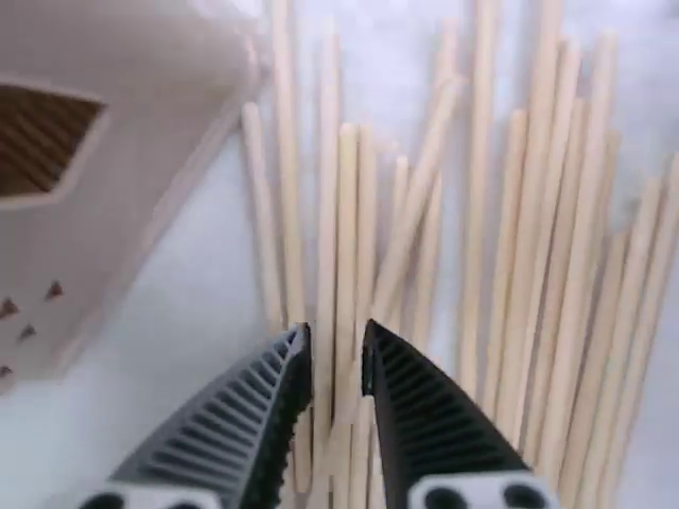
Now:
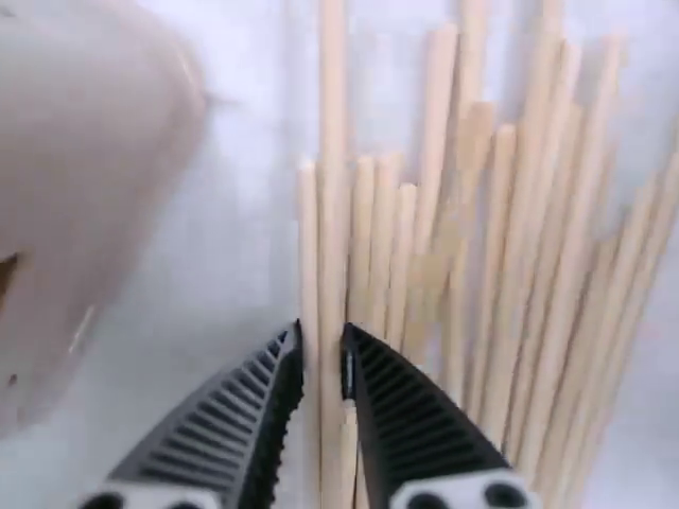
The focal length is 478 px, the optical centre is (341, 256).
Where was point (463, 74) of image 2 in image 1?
[471, 66]
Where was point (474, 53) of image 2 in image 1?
[483, 50]
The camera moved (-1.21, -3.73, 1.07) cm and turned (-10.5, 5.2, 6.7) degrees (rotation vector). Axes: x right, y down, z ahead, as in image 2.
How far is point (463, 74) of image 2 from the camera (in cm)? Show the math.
In image 1: (471, 66)
Lens distortion: small
With the camera's turn undone = (471, 66) rotated by (10.5, -5.2, -6.7) degrees = (406, -53)
Disparity in y = -53 - 74 = -127 px
Pixels from centre = -53 - 256 = -309 px
Depth = (focal length · move down - pixels from centre · move ahead) / disparity = (478 · (-3.73) - (-309) · 1.07) / (-127) = (-1782.94 - (-330.63)) / (-127) = -1452.31 / (-127) = 11.4 cm
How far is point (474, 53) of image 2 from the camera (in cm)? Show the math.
In image 1: (483, 50)
Lens distortion: small
With the camera's turn undone = (483, 50) rotated by (10.5, -5.2, -6.7) degrees = (417, -73)
Disparity in y = -73 - 53 = -126 px
Pixels from centre = -73 - 256 = -329 px
Depth = (focal length · move down - pixels from centre · move ahead) / disparity = (478 · (-3.73) - (-329) · 1.07) / (-126) = (-1782.94 - (-352.03)) / (-126) = -1430.91 / (-126) = 11.4 cm
